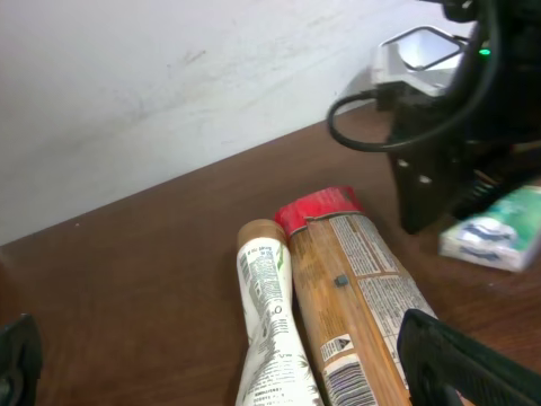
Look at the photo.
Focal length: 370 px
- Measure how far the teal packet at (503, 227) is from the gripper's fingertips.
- 255mm
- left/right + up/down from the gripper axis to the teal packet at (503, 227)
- right by 197mm and down by 54mm
